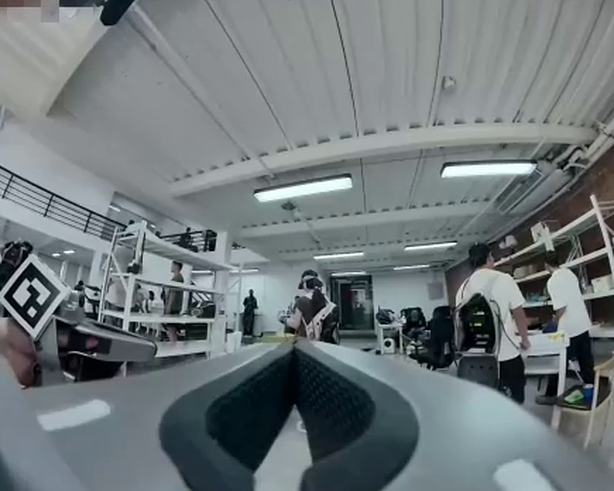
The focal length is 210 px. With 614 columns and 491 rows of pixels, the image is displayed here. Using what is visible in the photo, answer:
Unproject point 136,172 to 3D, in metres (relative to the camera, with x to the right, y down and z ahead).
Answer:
(-2.183, -0.923, 2.172)

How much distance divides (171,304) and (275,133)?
3200mm

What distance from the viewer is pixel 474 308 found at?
1.192 m

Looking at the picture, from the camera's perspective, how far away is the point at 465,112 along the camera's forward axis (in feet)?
5.150

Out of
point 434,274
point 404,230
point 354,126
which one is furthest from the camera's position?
point 434,274

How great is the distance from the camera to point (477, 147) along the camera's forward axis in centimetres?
198.6

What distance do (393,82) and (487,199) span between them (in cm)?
304.8

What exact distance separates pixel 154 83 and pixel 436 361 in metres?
4.254

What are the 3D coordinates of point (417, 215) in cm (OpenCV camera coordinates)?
(191.4, -51.4, 346.4)

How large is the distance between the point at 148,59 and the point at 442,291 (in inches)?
266.89

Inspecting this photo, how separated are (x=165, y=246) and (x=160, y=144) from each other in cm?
116.3

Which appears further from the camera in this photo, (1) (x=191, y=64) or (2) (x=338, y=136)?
(2) (x=338, y=136)

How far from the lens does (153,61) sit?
41.73 inches

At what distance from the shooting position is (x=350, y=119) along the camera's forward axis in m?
1.791

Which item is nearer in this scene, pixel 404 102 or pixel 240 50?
pixel 240 50

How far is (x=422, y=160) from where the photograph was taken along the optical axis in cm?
230.5

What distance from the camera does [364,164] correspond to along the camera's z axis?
2.443m

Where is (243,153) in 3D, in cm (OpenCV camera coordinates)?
(-71.5, -104.8, 222.2)

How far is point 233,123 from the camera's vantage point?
1.799m

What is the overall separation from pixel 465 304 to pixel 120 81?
3175 mm

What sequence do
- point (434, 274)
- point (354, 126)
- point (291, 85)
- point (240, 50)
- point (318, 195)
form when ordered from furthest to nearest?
point (434, 274), point (318, 195), point (354, 126), point (291, 85), point (240, 50)

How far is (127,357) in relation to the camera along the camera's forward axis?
194 millimetres

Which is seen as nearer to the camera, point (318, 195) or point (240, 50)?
point (240, 50)
